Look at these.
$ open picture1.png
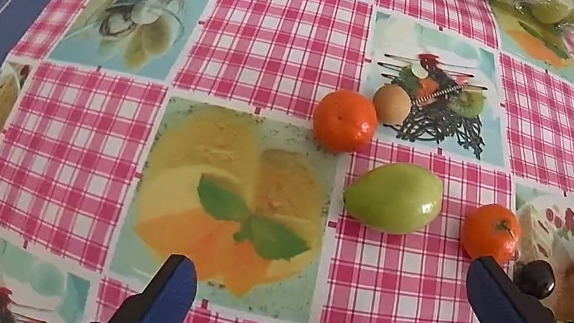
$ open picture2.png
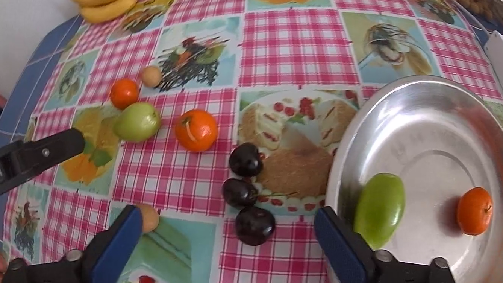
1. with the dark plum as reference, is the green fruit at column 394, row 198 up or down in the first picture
Up
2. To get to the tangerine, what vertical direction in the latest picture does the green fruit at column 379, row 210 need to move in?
Up
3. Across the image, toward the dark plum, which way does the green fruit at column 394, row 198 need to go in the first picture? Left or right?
Right
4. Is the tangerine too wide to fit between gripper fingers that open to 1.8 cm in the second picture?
Yes
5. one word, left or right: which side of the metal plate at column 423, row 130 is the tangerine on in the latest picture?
Left
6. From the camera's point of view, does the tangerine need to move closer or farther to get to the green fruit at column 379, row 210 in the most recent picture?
Closer
